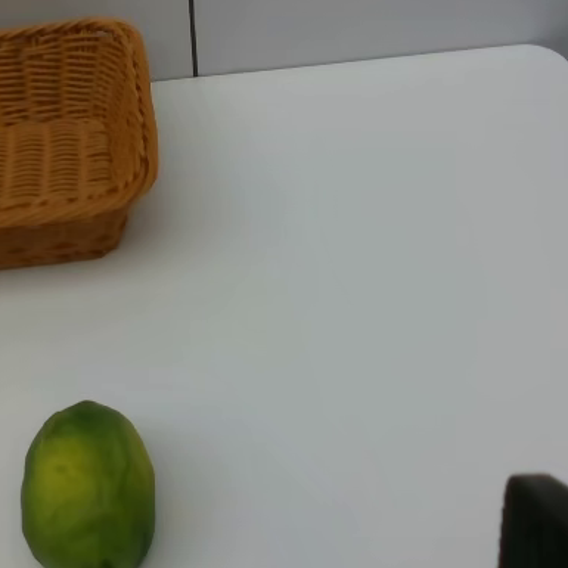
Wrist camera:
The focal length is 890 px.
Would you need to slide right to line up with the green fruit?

No.

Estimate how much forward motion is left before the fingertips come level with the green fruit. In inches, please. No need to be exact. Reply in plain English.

Counting only the direction the gripper points, the green fruit is ahead of the jaw tips by 8 in.

